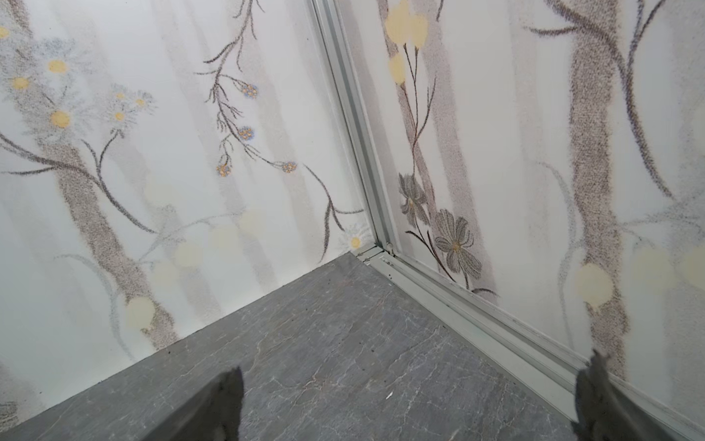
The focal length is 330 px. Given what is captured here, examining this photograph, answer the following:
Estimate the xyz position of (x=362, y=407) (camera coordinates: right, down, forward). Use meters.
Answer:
(0.013, 0.166, 0.333)

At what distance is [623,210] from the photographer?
238 millimetres

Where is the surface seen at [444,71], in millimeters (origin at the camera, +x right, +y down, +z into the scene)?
(105, -158, 360)

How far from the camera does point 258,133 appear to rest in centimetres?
57.6

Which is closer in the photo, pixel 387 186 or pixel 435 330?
pixel 435 330

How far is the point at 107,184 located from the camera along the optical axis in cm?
51.9

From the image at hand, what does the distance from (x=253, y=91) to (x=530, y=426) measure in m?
0.55

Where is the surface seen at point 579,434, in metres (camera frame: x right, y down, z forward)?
(0.063, 0.056, 0.087)

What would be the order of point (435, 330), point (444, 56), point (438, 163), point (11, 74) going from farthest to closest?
1. point (11, 74)
2. point (438, 163)
3. point (435, 330)
4. point (444, 56)

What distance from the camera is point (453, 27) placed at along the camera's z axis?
32.3cm

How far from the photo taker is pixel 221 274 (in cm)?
59.2

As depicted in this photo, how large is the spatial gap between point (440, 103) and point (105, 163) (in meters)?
0.46

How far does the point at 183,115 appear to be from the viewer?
534 millimetres

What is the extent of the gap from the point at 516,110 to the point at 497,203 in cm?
10.7

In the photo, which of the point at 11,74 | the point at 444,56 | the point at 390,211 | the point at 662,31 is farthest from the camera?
the point at 390,211

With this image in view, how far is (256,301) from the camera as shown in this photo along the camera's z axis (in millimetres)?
576

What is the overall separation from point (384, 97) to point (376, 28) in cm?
9.0

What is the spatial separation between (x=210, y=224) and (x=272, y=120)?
0.607 feet

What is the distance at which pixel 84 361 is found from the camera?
0.54 metres

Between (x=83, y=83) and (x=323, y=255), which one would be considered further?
(x=323, y=255)

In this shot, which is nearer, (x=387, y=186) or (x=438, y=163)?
(x=438, y=163)

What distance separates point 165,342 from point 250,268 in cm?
15.3

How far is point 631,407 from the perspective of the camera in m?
0.07
